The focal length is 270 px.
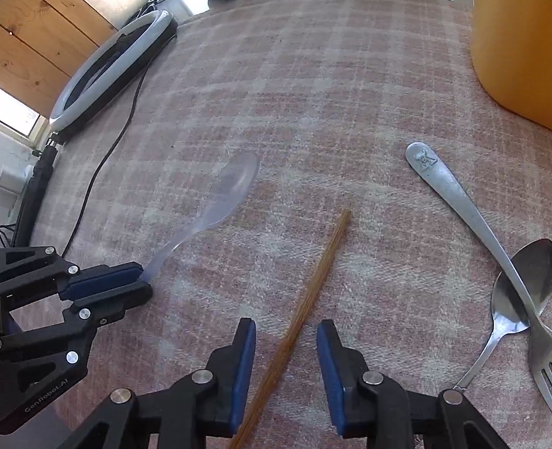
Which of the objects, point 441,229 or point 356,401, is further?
point 441,229

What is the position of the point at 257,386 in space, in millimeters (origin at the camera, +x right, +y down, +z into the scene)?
(-10, 82, 122)

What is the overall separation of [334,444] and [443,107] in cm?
20.4

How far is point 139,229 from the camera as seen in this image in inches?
7.18

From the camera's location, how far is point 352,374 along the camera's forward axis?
76 millimetres

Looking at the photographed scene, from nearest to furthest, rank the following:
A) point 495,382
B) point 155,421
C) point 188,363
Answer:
point 155,421 < point 495,382 < point 188,363

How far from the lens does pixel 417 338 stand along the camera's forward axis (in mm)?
105

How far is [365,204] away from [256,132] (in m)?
0.086

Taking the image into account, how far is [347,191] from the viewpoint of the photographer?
0.459ft

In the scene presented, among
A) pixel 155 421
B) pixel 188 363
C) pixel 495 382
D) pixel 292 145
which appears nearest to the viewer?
pixel 155 421

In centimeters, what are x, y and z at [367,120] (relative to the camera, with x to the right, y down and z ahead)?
(5.5, -6.4, 15.0)

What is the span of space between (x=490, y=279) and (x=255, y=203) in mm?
135

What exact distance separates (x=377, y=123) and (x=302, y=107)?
0.051 metres

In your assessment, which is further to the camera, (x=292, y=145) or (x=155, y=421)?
(x=292, y=145)

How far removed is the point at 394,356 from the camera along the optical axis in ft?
0.350

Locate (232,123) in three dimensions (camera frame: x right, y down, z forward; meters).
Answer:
(-0.031, -0.072, 0.184)

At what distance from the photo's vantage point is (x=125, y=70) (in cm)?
25.4

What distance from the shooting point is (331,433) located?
0.333 feet

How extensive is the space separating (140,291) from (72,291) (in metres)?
0.046

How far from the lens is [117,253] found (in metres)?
0.184

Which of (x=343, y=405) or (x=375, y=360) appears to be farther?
(x=375, y=360)

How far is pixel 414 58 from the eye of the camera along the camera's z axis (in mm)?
156

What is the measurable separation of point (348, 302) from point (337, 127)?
102 millimetres
